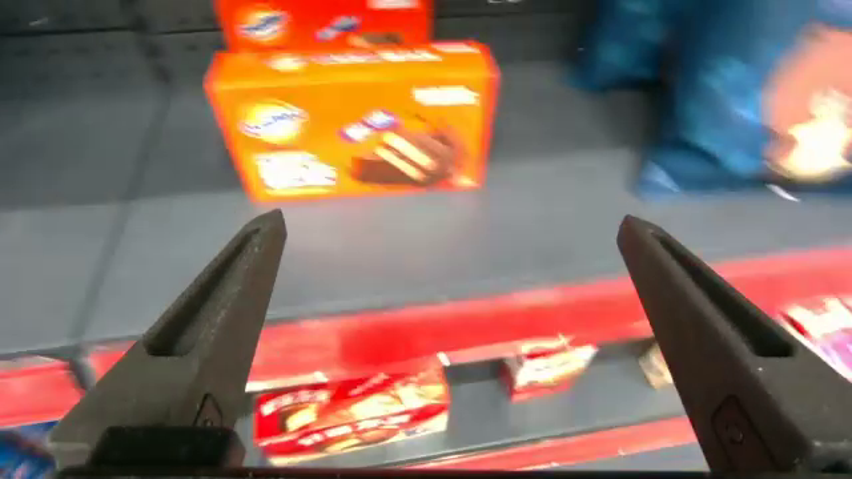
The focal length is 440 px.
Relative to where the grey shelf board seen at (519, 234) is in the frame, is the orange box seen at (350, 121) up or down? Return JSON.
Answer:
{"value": "up"}
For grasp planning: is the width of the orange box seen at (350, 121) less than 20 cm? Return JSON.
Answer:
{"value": true}
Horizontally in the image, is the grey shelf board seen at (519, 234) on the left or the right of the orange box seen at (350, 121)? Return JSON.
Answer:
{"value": "right"}
